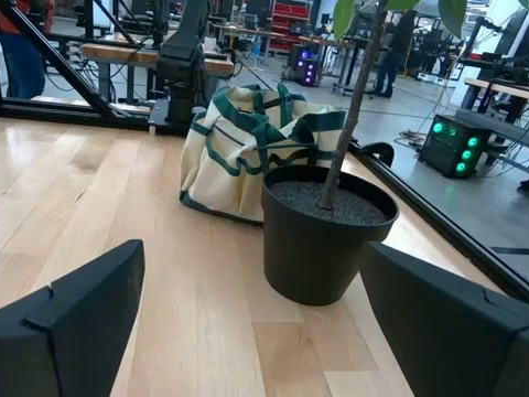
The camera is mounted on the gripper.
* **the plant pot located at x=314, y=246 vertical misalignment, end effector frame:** 8.2 cm down
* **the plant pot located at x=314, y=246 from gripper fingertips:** 18.8 cm
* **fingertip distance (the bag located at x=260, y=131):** 25.9 cm
